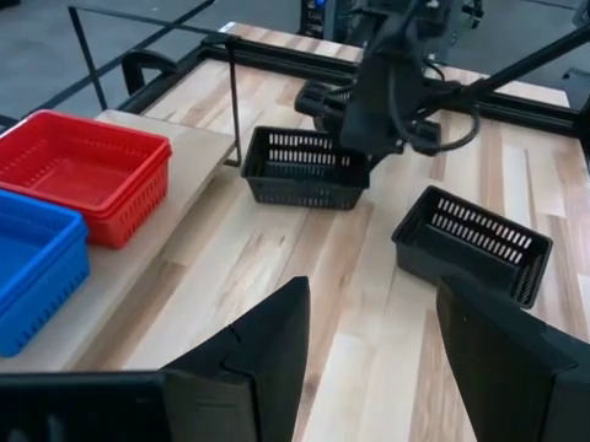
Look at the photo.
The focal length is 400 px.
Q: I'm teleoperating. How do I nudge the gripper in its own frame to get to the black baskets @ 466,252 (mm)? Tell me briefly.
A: Go 153 mm right, 150 mm down and 368 mm forward.
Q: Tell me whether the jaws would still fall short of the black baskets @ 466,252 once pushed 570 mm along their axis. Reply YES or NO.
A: NO
